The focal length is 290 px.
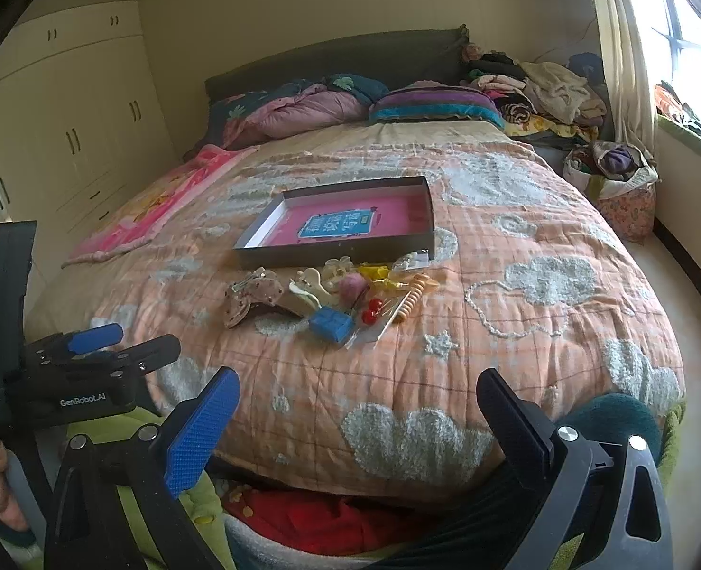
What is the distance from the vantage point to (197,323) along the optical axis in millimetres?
379

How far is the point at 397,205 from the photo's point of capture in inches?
20.54

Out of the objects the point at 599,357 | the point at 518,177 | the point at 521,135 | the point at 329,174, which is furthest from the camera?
the point at 521,135

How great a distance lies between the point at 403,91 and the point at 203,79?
2092 millimetres

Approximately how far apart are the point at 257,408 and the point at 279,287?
139mm

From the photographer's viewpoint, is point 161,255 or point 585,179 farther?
point 585,179

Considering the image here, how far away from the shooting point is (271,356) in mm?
316

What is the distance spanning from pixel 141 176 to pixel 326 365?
2.929 meters

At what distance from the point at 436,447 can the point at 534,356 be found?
135mm

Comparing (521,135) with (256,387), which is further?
(521,135)

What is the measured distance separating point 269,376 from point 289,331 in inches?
2.44

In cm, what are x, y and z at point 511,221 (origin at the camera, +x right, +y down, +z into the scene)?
(26.5, -10.7, 42.3)

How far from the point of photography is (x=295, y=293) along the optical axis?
1.127 feet

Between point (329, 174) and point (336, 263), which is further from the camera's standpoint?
point (329, 174)

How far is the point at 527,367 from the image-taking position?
0.797 ft

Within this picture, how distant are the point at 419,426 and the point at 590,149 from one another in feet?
5.696

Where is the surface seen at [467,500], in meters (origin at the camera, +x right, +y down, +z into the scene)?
(0.118, 0.221, 0.219)

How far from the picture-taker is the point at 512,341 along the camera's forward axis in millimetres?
267

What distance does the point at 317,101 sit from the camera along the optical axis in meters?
1.312

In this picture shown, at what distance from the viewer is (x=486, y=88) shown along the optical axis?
127.3 centimetres

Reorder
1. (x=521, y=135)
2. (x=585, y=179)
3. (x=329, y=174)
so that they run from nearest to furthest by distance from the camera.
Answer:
(x=329, y=174) → (x=585, y=179) → (x=521, y=135)

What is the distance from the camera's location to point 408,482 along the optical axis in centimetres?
24.4

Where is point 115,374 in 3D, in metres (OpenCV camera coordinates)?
(-0.110, 0.041, 0.097)
